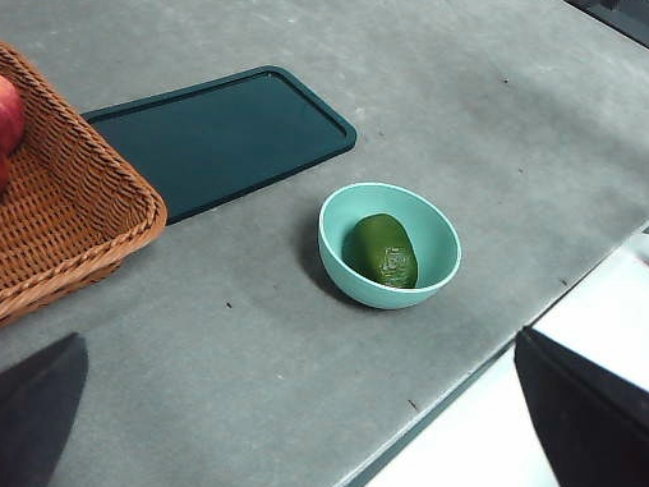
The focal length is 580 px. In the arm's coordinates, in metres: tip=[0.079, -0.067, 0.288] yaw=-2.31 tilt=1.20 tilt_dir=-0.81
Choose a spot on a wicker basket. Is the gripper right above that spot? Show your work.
Wicker basket: pixel (78, 220)
Going straight down, the gripper lands: below the picture
Error right in the picture ≈ -0.145 m
Error up in the picture ≈ 0.275 m
Picture right, in the arm's axes = (cos(yaw), sin(yaw)) = (cos(-2.31), sin(-2.31)) = (-0.674, -0.739)
Picture up, in the arm's axes = (-sin(yaw), cos(yaw)) = (0.739, -0.674)
Move = error right * picture right + error up * picture up = -0.145 * (-0.674, -0.739) + 0.275 * (0.739, -0.674) = (0.301, -0.078) m
Target = tip + move = (0.079, -0.067) + (0.301, -0.078) = (0.380, -0.145) m
Distance to move = sqrt(0.301^2 + (-0.078)^2) = 0.311 m
Lined up (within 0.02 m)? 0.311 >= 0.02, so no
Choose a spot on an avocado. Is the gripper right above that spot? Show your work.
Avocado: pixel (382, 251)
Going straight down, the gripper lands: below the picture
Error right in the picture ≈ 0.103 m
Error up in the picture ≈ 0.258 m
Picture right, in the arm's axes = (cos(yaw), sin(yaw)) = (cos(-2.31), sin(-2.31)) = (-0.674, -0.739)
Picture up, in the arm's axes = (-sin(yaw), cos(yaw)) = (0.739, -0.674)
Move = error right * picture right + error up * picture up = 0.103 * (-0.674, -0.739) + 0.258 * (0.739, -0.674) = (0.121, -0.250) m
Target = tip + move = (0.079, -0.067) + (0.121, -0.250) = (0.200, -0.317) m
Distance to move = sqrt(0.121^2 + (-0.250)^2) = 0.278 m
Lined up (within 0.02 m)? 0.278 >= 0.02, so no
